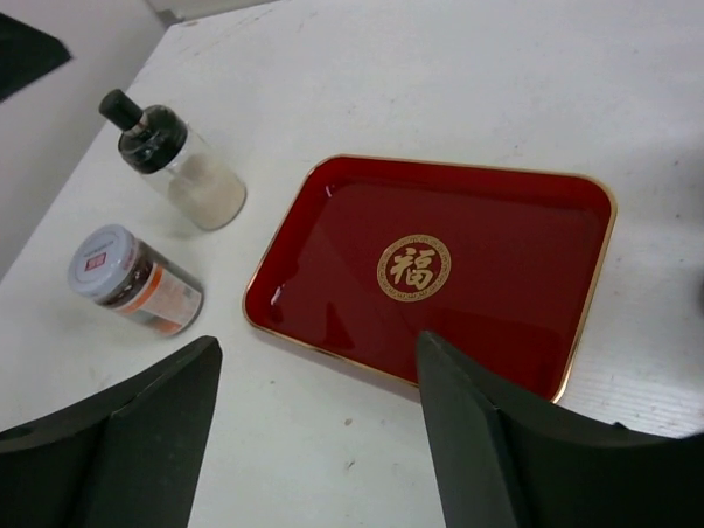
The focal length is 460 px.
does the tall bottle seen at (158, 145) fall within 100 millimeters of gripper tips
no

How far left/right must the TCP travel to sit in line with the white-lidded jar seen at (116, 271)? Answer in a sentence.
The sideways correction needed to align the end effector with the white-lidded jar seen at (116, 271) is 154 millimeters to the left.

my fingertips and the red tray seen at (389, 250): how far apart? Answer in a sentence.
The distance from the fingertips to the red tray seen at (389, 250) is 215 millimeters.

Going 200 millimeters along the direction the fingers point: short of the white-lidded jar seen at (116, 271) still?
no

